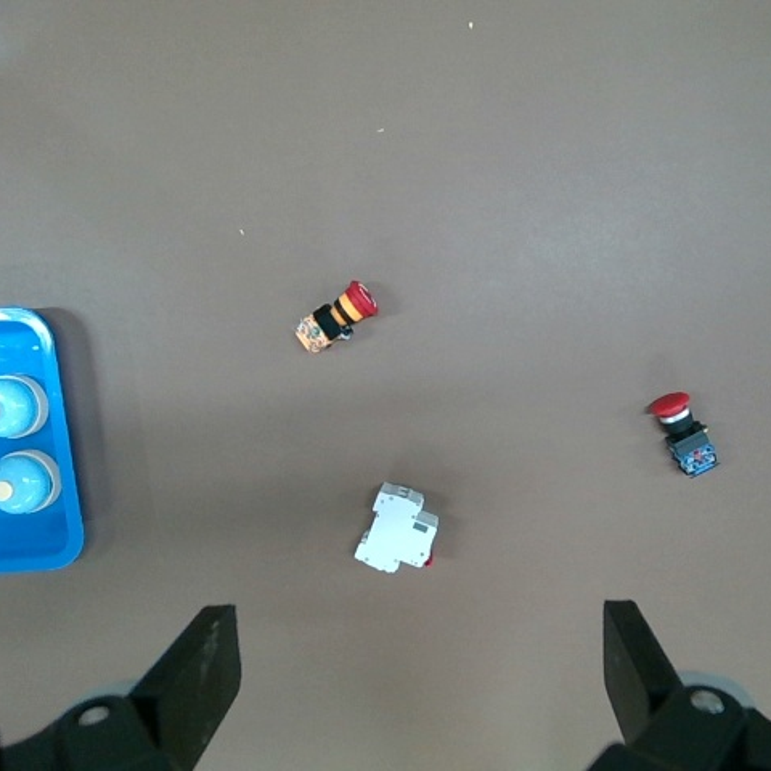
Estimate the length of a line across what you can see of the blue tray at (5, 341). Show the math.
Physical size ≈ 26.3 cm
Edge pixels: (13, 309), (13, 571)
Apparent size = 571 - 309 = 262 px
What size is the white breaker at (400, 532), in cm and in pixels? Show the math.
Physical size ≈ 8.2 cm
Edge pixels: (386, 570), (416, 492)
Apparent size = sqrt((416 - 386)^2 + (570 - 492)^2) = 84 px
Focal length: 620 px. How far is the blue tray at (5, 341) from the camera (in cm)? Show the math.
Depth = focal length * physical size / apparent size = 620 * 26.3 / 262 = 62.2 cm
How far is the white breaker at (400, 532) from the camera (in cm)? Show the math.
Depth = focal length * physical size / apparent size = 620 * 8.2 / 84 = 60.5 cm
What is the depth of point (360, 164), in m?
0.596
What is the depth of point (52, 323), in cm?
62.0
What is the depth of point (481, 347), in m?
0.617
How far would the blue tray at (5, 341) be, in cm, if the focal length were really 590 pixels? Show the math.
Depth = focal length * physical size / apparent size = 590 * 26.3 / 262 = 59.2 cm
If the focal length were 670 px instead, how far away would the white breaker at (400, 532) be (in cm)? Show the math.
Depth = focal length * physical size / apparent size = 670 * 8.2 / 84 = 65.4 cm
